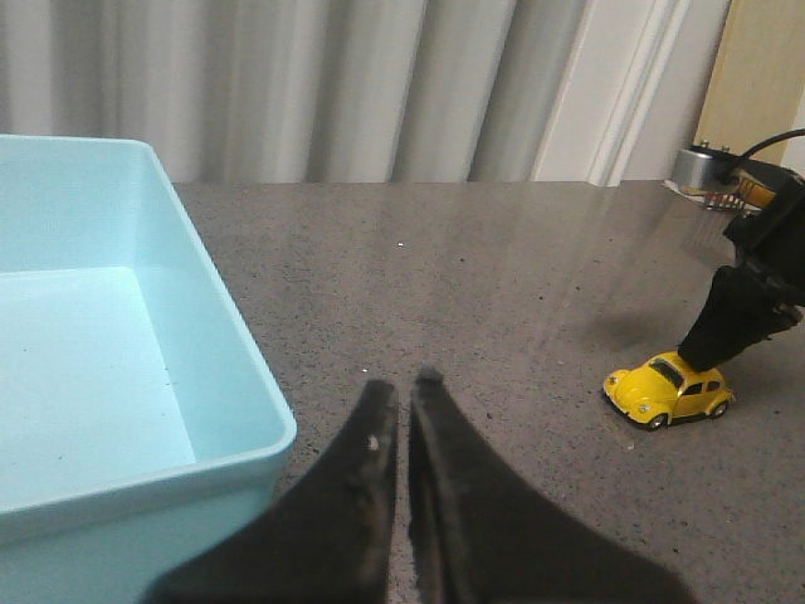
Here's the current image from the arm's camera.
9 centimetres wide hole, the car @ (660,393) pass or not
Yes.
